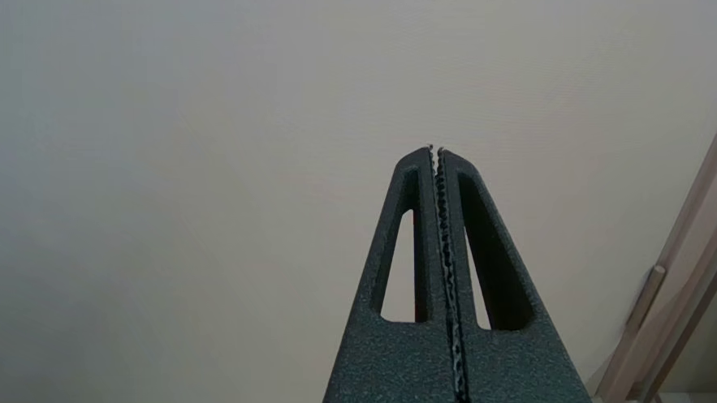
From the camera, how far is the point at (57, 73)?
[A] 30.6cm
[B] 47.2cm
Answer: B
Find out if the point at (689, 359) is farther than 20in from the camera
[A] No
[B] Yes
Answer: B
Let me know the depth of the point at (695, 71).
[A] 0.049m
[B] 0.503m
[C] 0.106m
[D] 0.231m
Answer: B
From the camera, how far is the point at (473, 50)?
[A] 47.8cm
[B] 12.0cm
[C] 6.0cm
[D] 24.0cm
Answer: A
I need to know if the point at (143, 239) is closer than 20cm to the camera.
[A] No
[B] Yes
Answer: A
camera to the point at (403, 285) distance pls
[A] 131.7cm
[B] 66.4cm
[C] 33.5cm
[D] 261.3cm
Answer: B
